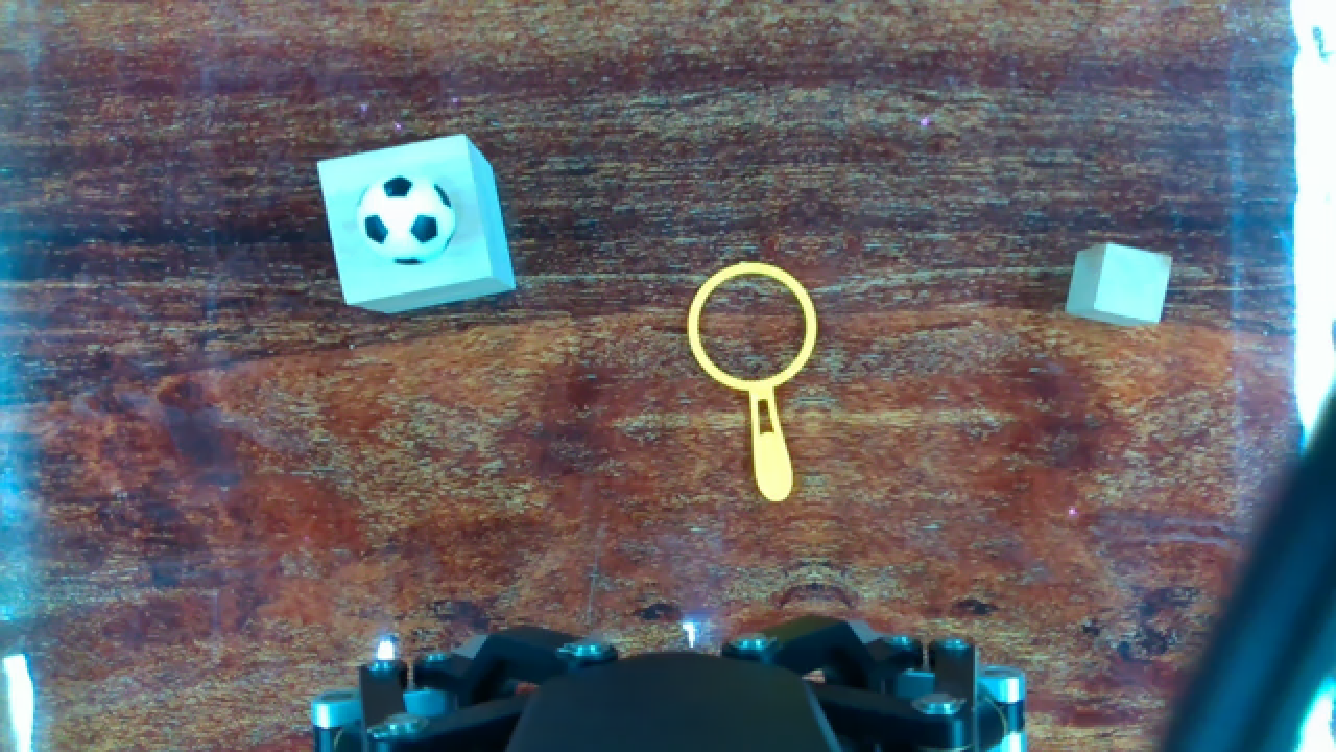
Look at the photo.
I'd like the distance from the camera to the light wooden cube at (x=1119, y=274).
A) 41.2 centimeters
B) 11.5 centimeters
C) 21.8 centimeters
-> A
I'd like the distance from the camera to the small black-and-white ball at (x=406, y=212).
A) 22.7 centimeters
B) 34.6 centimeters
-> B
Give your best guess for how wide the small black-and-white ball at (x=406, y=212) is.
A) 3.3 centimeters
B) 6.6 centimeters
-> A
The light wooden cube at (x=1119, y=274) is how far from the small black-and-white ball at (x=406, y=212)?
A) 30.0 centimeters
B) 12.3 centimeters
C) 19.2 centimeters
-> A
